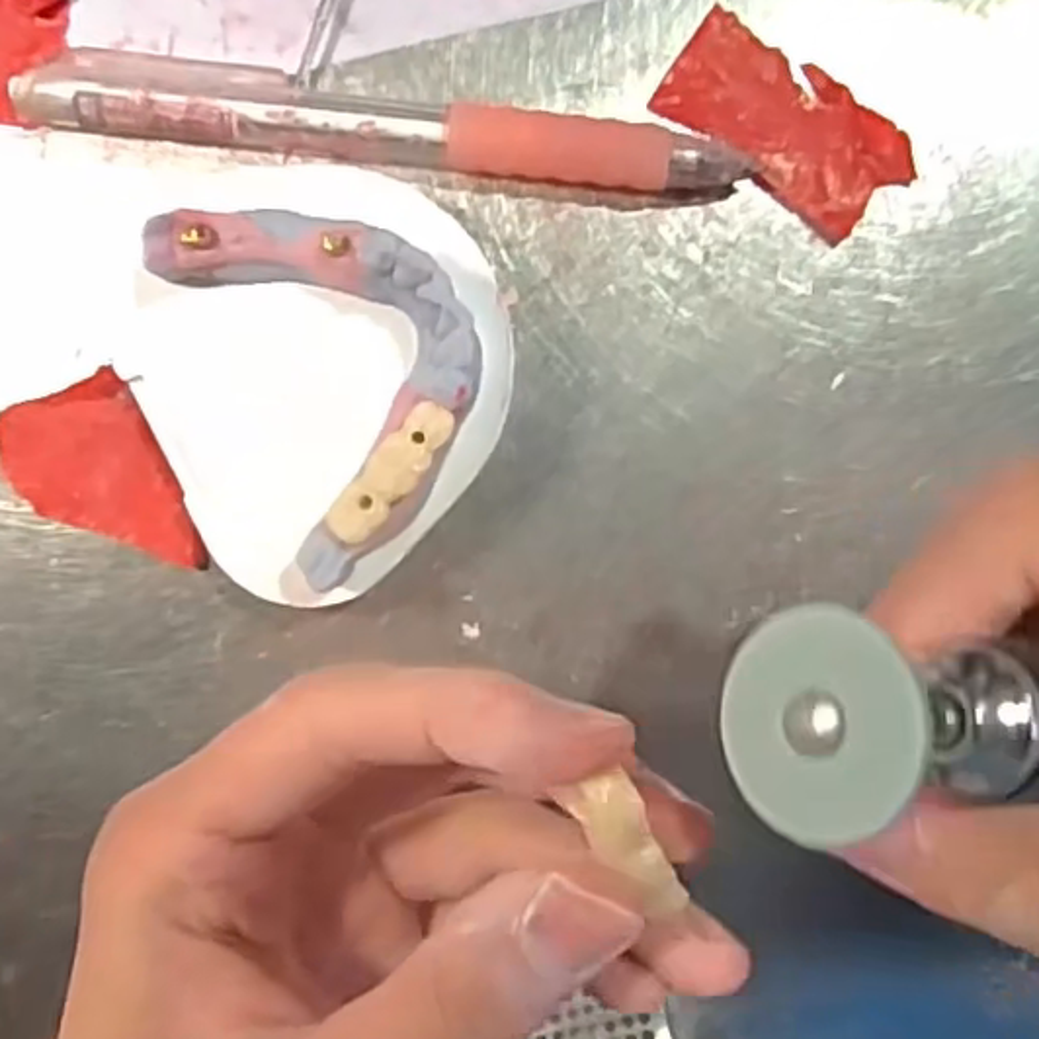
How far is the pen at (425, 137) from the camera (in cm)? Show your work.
Edges: (9, 81), (748, 174)
Physical span parallel to the image plane ≈ 13.9 cm
Span in pixels = √((748 − 9)² + (174 − 81)²) = 745 px
Focal length ≈ 1110 px
Distance = focal length × physical span ÷ span in pixels = 1110 × 13.9 ÷ 745 = 20.7 cm
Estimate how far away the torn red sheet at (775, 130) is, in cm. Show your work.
Edges: (697, 28), (907, 186)
Physical span parallel to the image plane ≈ 5.0 cm
Span in pixels = √((907 − 697)² + (186 − 28)²) = 263 px
Distance = focal length × physical span ÷ span in pixels = 1110 × 5.0 ÷ 263 = 21.1 cm
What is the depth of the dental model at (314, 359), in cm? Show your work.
Edges: (314, 165), (314, 607)
Physical span parallel to the image plane ≈ 8.0 cm
Span in pixels = 607 − 165 = 442 px
Distance = focal length × physical span ÷ span in pixels = 1110 × 8.0 ÷ 442 = 20.1 cm
